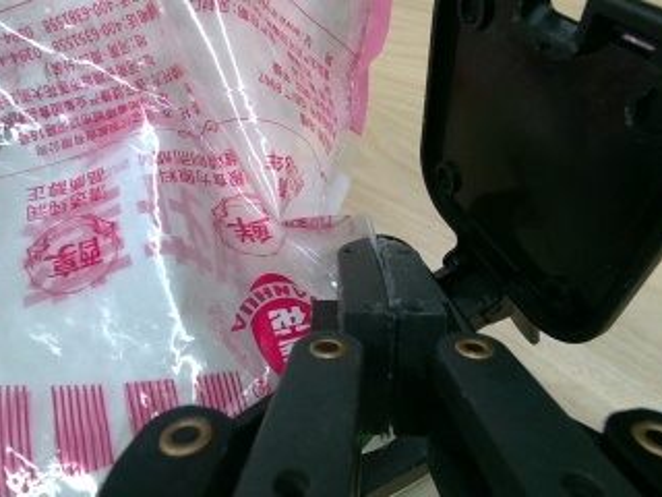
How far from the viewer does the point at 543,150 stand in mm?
94

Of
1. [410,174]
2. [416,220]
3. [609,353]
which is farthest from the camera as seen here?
[410,174]

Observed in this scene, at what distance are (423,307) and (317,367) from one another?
0.080 ft

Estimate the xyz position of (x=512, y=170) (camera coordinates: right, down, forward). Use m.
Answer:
(0.043, -0.018, 0.106)

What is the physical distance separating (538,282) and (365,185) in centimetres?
18.5

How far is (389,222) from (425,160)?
124mm

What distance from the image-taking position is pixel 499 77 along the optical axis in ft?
0.326

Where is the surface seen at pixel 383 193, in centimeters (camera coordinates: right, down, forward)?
(3.3, -3.4, 27.8)

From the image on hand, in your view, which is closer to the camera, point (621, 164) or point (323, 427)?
point (323, 427)

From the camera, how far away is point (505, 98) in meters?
0.100

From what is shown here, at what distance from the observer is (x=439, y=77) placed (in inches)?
4.72

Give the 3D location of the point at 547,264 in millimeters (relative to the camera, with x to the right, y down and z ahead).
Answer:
(51, 4, 106)

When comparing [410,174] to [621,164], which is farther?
[410,174]

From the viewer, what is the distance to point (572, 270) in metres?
0.098

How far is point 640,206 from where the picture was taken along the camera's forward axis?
7.6 centimetres

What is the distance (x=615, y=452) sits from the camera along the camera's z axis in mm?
54

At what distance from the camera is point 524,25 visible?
85 millimetres

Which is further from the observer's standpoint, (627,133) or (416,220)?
(416,220)

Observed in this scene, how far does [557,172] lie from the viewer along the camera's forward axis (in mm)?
92

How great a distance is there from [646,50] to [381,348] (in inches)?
2.45

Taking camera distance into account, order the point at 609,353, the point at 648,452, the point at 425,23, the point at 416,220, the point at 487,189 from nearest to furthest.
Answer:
the point at 648,452 < the point at 487,189 < the point at 609,353 < the point at 416,220 < the point at 425,23
